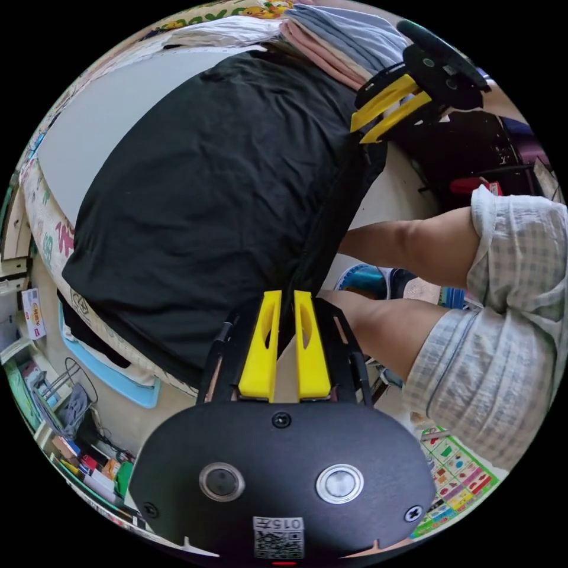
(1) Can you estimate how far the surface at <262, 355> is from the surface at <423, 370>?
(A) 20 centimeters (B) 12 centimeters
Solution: (A)
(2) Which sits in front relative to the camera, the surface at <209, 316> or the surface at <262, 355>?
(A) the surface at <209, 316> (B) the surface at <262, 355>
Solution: (B)
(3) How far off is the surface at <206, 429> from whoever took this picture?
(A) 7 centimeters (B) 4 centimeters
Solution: (B)
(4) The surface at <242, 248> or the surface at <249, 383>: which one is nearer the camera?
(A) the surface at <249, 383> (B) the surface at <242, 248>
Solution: (A)
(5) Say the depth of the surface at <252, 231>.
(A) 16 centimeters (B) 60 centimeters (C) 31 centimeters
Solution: (A)
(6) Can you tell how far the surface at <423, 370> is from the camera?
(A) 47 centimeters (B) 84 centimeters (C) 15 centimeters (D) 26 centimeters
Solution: (C)
